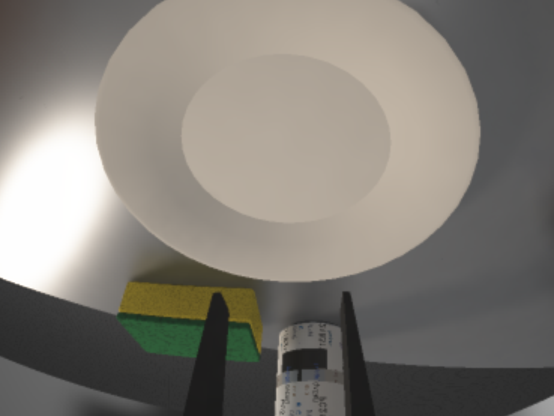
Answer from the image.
How far from the camera would you say the sponge near (183, 319) is in metres? Answer: 0.272
what is distance of the can near (310, 394) to the camera
Give it in metres. Answer: 0.274
Give the range difference of pixel (236, 277) relative to pixel (313, 272). Give it in metres. Answer: 0.044
What distance is pixel (210, 140) from the camera at in metres? Answer: 0.184
Am I right that pixel (170, 341) is closer to the camera than the plate near (287, 125), or not? Answer: No.
